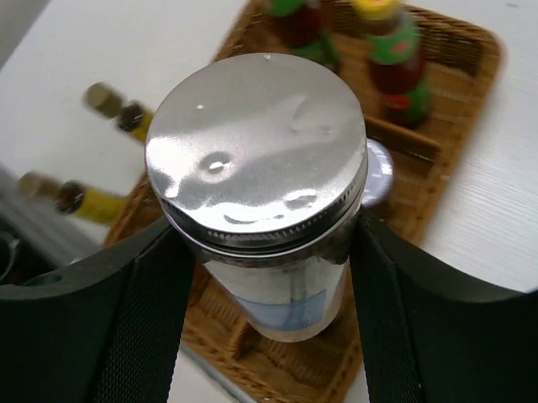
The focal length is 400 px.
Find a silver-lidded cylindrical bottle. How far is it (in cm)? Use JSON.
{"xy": [257, 153], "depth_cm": 9.7}
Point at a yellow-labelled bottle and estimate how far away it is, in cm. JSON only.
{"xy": [74, 199], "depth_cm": 40.6}
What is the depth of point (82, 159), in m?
0.565
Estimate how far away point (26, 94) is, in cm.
64.9
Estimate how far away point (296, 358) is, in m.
0.387
